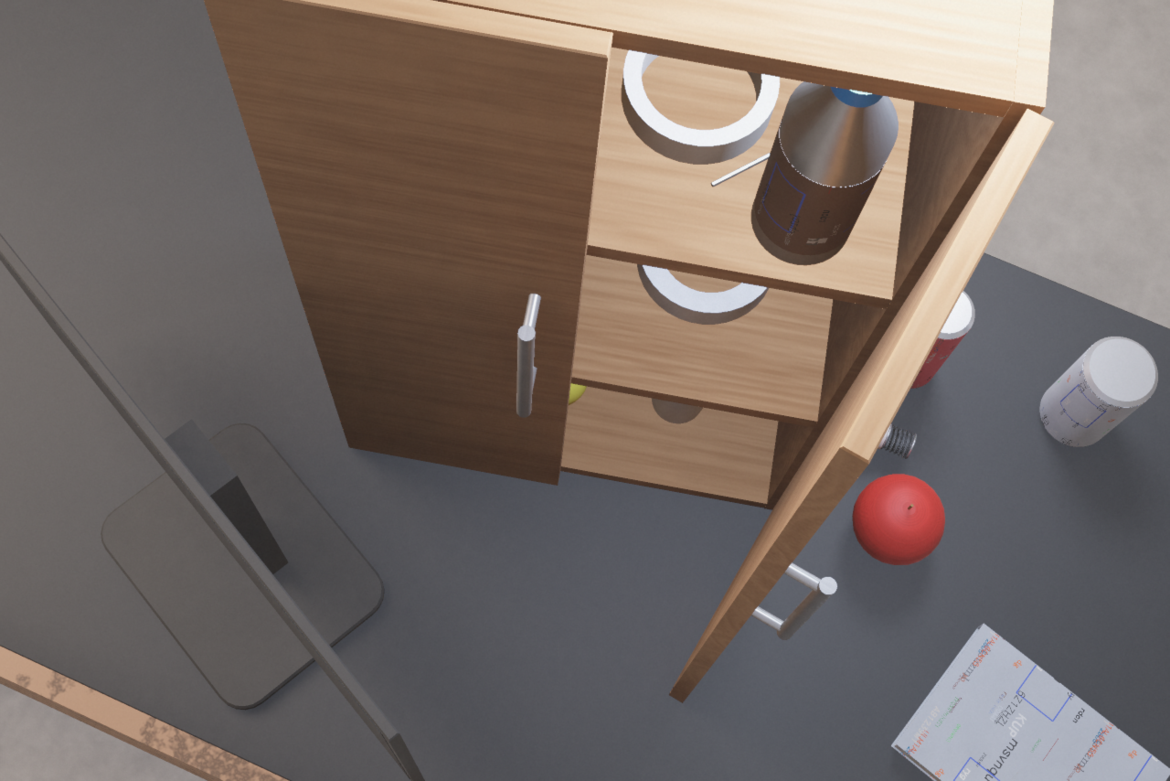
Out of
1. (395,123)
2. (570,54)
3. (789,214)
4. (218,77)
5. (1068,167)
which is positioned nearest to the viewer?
(570,54)

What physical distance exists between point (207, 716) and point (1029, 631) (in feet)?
2.386

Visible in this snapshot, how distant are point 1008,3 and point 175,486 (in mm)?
887

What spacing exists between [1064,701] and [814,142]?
71.0cm

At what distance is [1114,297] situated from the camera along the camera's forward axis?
230.4cm

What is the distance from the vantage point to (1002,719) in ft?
4.270

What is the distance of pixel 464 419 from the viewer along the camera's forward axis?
1235mm

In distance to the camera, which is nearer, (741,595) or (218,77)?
(741,595)

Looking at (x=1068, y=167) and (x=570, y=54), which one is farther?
(x=1068, y=167)

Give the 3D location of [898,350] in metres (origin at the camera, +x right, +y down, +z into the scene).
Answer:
(0.137, -0.017, 0.654)

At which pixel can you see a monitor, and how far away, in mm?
(207,573), 1318 mm

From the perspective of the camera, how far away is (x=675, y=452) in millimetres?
1372

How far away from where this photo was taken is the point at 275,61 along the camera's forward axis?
753mm

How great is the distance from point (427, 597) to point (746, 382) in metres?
0.372

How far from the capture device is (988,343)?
1440mm

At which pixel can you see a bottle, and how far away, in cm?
(822, 171), 81.5 cm

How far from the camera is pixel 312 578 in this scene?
1321 millimetres

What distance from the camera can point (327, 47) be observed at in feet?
2.399

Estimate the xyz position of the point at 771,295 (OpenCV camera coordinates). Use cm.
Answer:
(14.6, -7.4, 117.3)
